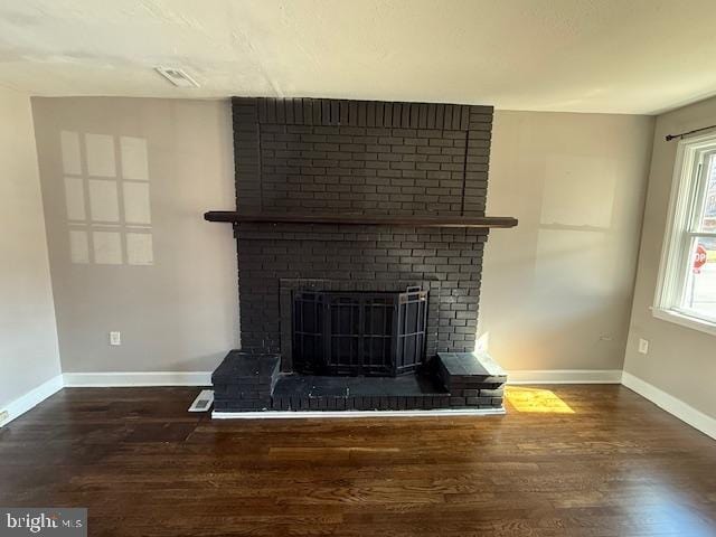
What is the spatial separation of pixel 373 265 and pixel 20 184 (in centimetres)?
255

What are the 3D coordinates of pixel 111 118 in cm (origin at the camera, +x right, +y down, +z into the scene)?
(-181, -110, 247)

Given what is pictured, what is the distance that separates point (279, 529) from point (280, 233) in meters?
1.81

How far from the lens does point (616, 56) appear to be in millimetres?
1705

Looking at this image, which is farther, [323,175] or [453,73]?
[323,175]

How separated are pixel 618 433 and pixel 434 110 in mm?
2572

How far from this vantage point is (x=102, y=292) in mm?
2658

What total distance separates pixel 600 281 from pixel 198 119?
3.48 metres

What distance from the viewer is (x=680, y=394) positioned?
8.10 ft

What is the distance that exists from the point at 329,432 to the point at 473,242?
1768mm

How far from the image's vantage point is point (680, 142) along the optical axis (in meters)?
2.47

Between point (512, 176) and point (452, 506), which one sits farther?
point (512, 176)

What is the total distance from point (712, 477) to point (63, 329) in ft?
14.5

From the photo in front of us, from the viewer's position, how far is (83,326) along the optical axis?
268 cm

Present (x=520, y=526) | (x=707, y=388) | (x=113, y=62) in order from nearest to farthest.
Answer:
(x=520, y=526) < (x=113, y=62) < (x=707, y=388)

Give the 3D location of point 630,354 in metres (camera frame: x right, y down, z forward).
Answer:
(2.34, 0.74, 2.90)

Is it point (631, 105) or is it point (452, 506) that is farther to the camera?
point (631, 105)

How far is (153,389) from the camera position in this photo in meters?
2.72

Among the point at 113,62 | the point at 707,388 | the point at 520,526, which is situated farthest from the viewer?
the point at 707,388

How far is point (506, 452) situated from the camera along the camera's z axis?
2061 millimetres

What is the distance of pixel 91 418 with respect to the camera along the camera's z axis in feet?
7.59

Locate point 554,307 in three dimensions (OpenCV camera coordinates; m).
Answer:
(1.67, 0.33, 2.88)

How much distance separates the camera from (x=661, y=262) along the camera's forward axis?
2627mm
